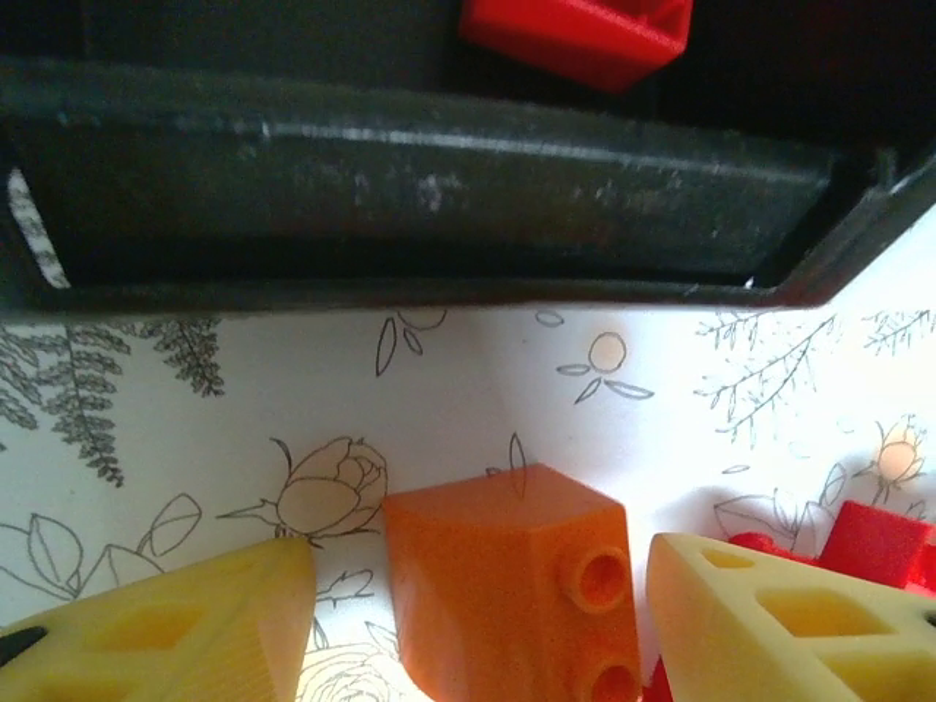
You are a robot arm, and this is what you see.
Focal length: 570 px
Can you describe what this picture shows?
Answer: Two yellow gripper fingers are on either side of an orange block on a white surface with floral drawings, with red pieces nearby and a black container holding a red piece at the top.
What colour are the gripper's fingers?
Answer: Yellow
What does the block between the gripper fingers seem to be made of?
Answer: Plastic
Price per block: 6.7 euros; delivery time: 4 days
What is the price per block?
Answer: 6.7 euros
